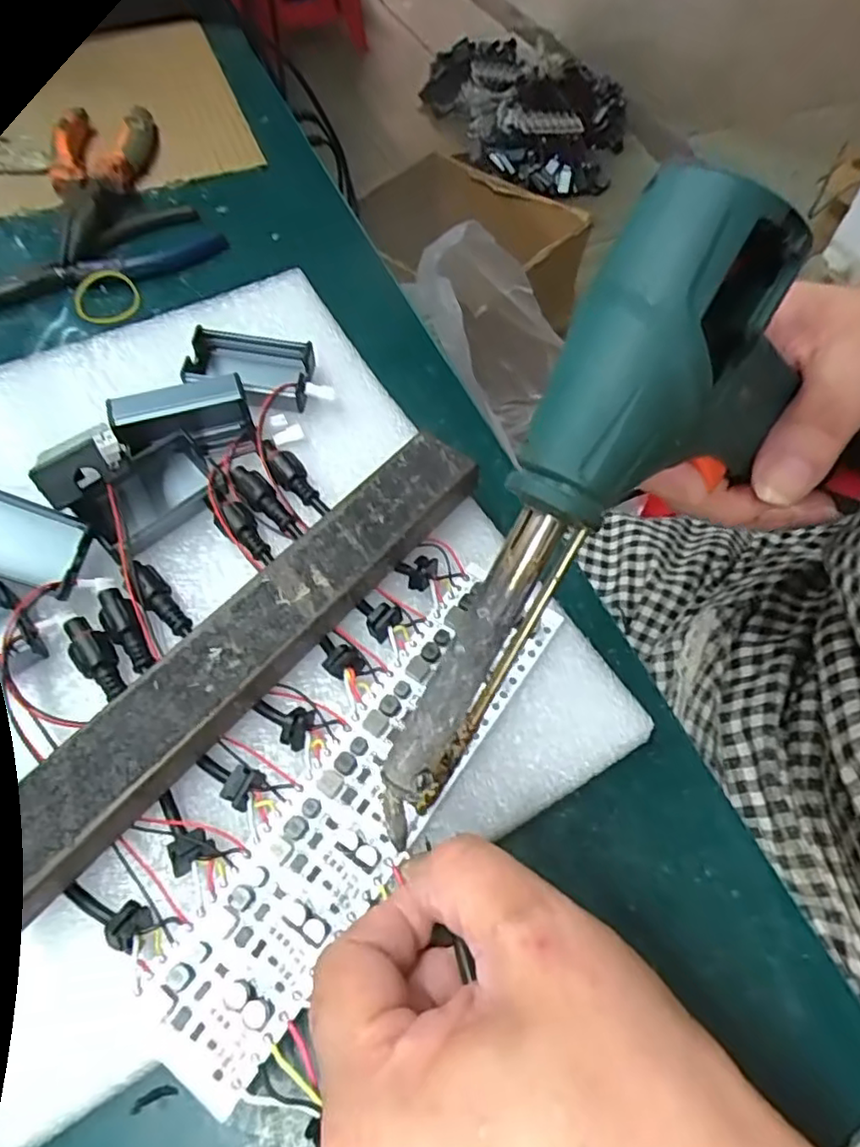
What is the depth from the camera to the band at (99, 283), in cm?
34.2
